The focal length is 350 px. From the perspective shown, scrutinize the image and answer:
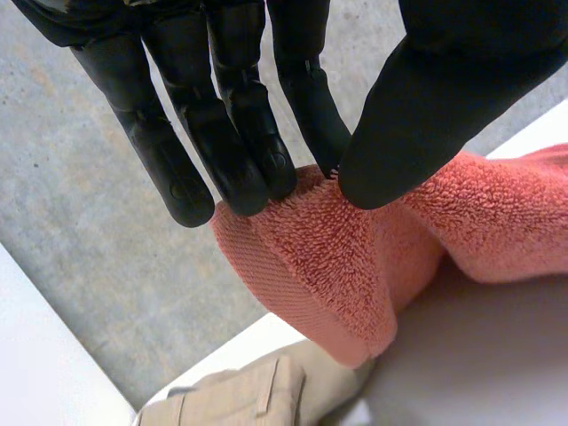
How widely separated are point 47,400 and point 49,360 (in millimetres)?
68

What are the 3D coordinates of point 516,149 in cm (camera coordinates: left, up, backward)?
(-44.8, 12.9, -66.7)

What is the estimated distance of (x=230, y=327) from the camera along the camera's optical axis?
0.683 meters

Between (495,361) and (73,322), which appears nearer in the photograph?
(495,361)

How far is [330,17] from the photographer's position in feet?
2.248

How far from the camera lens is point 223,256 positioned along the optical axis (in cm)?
67.5

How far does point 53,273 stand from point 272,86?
0.536m

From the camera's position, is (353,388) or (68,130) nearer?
(353,388)

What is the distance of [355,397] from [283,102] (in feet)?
1.749

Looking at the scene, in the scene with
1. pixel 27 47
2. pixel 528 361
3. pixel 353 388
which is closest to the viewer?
pixel 528 361

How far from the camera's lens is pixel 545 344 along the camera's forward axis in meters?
0.261

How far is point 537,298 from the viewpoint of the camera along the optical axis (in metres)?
0.301

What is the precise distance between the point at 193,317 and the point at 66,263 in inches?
9.87

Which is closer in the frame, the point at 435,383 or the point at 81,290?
the point at 435,383

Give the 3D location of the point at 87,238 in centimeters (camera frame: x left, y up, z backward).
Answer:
(36.2, -4.1, -63.4)

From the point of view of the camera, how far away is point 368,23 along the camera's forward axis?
69.8cm

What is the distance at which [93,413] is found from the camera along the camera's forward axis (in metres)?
0.549

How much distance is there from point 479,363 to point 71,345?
2.074ft

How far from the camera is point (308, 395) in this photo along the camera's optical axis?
30.2 centimetres

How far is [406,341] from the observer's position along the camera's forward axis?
0.353 m

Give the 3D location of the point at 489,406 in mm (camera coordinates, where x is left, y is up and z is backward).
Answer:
(-145, -135, -244)

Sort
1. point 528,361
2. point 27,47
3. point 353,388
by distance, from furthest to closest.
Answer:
point 27,47
point 353,388
point 528,361

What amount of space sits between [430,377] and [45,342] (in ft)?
1.897
